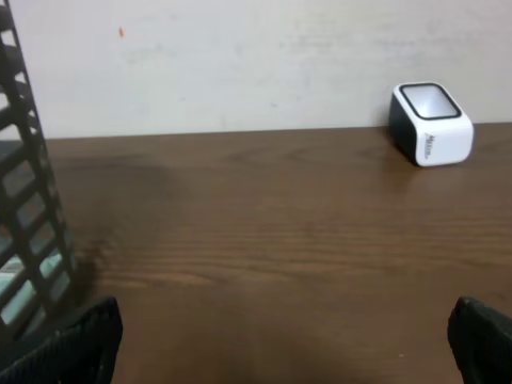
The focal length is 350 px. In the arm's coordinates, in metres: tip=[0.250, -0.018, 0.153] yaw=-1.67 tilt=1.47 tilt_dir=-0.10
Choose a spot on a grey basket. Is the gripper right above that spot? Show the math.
Grey basket: pixel (5, 256)
Where the gripper would land: below the image
Gap right in the image ~ -0.159 m
Gap up in the image ~ 0.084 m
Image right, in the arm's axes = (cos(yaw), sin(yaw)) = (cos(-1.67), sin(-1.67)) = (-0.099, -0.995)
Image up, in the arm's axes = (-sin(yaw), cos(yaw)) = (0.995, -0.099)
Move = gap right * image right + gap up * image up = -0.159 * (-0.099, -0.995) + 0.084 * (0.995, -0.099) = (0.099, 0.150) m
Goal = tip + move = (0.250, -0.018) + (0.099, 0.150) = (0.349, 0.132) m
Length of the move = sqrt(0.099**2 + 0.150**2) = 0.180 m
Lined up (within 0.02 m)? 0.180 >= 0.02, so no
